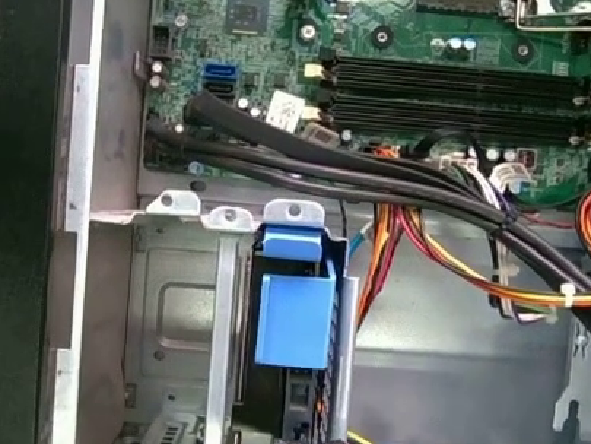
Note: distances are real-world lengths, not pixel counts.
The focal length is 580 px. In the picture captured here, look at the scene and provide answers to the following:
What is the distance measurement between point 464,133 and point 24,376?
22.9 centimetres

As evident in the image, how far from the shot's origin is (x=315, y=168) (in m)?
0.235

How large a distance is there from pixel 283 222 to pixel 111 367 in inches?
6.34

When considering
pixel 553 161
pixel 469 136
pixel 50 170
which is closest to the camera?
pixel 50 170

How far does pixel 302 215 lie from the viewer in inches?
6.51

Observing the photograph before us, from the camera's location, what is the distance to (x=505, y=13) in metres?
0.307

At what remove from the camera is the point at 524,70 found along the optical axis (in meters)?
0.311

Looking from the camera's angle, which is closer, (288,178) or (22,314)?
(22,314)

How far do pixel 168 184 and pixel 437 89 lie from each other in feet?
0.490

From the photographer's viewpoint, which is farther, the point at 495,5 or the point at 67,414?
the point at 495,5

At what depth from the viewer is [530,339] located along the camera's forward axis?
1.093ft

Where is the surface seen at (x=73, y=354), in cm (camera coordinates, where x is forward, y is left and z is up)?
(15.6, 6.1, -3.6)

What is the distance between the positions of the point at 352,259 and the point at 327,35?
12.2 cm

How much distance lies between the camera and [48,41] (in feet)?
0.476

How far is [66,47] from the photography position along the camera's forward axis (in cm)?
14.9

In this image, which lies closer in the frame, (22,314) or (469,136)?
(22,314)

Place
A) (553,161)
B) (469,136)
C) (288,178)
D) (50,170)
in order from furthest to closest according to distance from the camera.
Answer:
(553,161)
(469,136)
(288,178)
(50,170)

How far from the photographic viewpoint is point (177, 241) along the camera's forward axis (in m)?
0.320

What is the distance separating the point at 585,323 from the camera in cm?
23.6

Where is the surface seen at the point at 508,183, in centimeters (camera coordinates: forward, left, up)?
(30.3, -11.0, 2.0)

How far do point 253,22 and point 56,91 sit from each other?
178 mm

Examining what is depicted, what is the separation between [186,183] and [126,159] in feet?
0.134

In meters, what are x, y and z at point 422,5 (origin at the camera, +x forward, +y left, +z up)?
(0.306, -0.066, 0.114)
